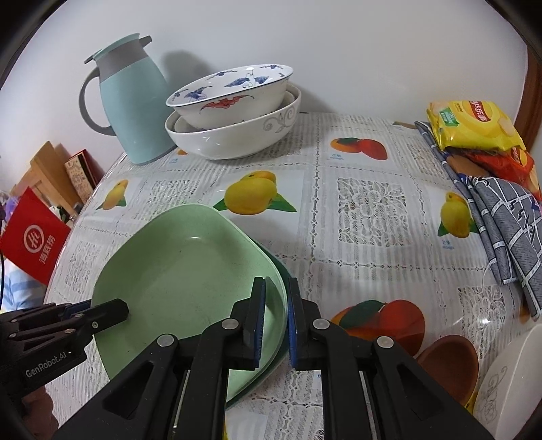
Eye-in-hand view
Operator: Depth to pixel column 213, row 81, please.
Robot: 10.9 inches
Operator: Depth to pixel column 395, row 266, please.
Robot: 6.3 inches
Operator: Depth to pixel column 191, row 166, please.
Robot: 10.8 inches
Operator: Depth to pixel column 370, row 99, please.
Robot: 11.9 inches
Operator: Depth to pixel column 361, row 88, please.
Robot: 11.4 inches
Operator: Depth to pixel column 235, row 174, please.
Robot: 9.5 inches
